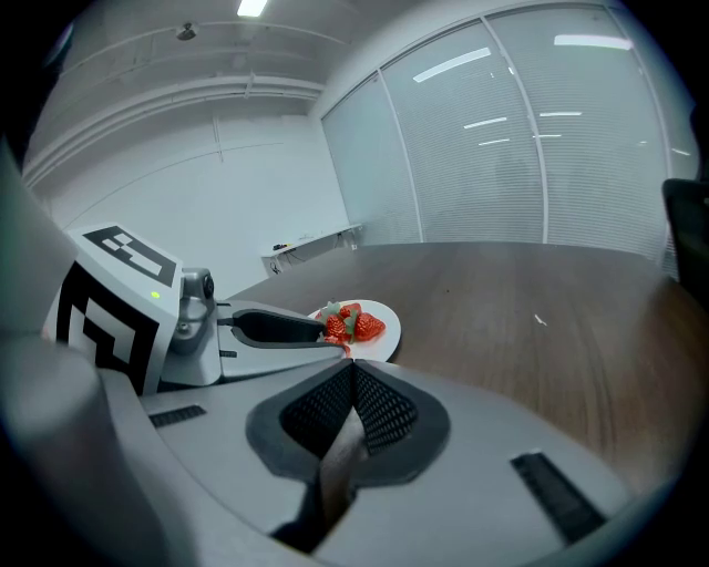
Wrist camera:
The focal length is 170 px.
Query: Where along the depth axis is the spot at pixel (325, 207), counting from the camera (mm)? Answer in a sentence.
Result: The distance from the camera to the spot at pixel (325, 207) is 2243 millimeters.
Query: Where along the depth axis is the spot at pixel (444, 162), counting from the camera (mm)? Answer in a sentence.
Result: The distance from the camera to the spot at pixel (444, 162) is 1117 millimeters.
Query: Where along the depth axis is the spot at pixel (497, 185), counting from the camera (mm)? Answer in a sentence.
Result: The distance from the camera to the spot at pixel (497, 185) is 907 millimeters.
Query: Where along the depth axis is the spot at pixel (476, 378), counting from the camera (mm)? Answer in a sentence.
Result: The distance from the camera to the spot at pixel (476, 378) is 117 millimeters.
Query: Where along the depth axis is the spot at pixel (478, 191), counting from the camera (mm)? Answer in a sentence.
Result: The distance from the camera to the spot at pixel (478, 191) is 1038 millimeters.
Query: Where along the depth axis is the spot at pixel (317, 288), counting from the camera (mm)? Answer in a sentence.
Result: The distance from the camera to the spot at pixel (317, 288) is 405 millimeters.
